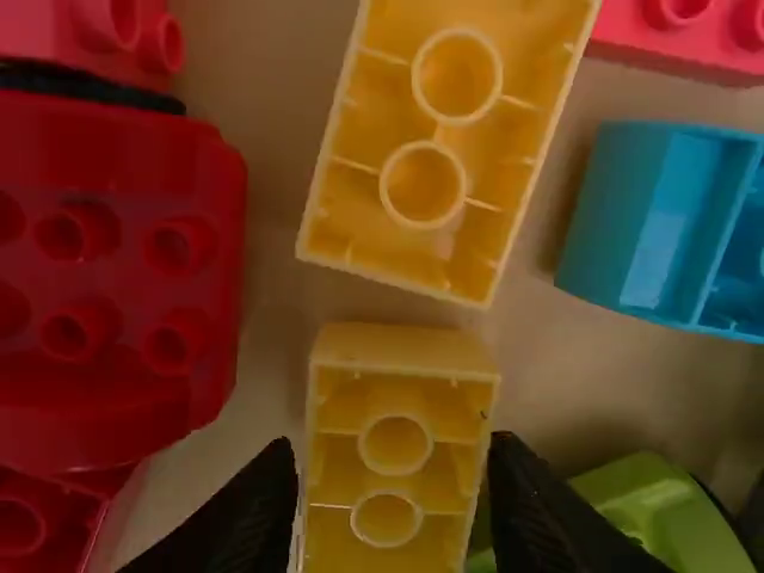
Q: If the green block located at 655,513 were nudged away from the picture's centre line, which way would it travel, left or right?
A: right
Q: For a loop over y counting up from 0 in top-left-origin pixel coordinates, which is reached first, the red block located at 704,31 or the green block located at 655,513?
A: the red block
Q: Would pushing the yellow block located at 399,358 to the left, as seen from the camera, move it toward the red block located at 704,31?
A: no
Q: Starting at the yellow block located at 399,358 in the picture, which direction, left or right, leads horizontally to the red block located at 704,31?
A: right
Q: Which border of the image, left or right, is farther from the green block located at 655,513?
A: left
